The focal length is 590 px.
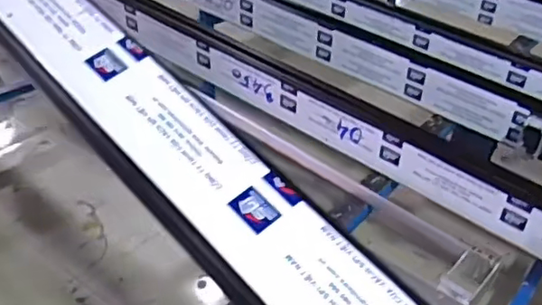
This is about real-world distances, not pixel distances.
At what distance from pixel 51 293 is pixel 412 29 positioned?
4.467 ft

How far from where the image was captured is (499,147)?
3.953 feet

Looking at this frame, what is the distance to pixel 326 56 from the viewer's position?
1439 millimetres

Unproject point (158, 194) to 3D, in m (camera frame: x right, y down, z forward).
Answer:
(-0.102, 0.039, 0.558)

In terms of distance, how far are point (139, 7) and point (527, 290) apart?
126.4cm

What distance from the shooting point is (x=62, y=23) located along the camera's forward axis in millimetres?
705

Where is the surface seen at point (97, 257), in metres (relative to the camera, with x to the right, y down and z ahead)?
(-0.586, 0.358, 2.067)

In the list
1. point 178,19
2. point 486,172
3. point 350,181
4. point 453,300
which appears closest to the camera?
point 453,300

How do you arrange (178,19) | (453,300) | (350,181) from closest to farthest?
(453,300) → (350,181) → (178,19)

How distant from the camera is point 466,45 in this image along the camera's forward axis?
137.2cm

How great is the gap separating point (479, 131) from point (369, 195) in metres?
0.333

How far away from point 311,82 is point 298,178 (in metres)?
0.196

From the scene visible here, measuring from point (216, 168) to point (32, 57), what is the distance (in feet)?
0.891

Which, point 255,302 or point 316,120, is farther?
point 316,120

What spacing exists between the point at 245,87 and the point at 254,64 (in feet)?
0.175

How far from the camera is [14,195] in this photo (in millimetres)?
2267

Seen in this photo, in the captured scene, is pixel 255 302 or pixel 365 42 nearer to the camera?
pixel 255 302

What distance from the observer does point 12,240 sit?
6.920 ft

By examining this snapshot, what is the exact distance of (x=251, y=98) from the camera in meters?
1.275

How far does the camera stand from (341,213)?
102.5 centimetres

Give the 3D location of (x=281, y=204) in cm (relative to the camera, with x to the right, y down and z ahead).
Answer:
(1.0, 4.6, 52.3)

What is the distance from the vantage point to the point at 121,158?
1.933 feet

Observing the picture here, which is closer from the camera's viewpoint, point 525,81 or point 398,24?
point 525,81
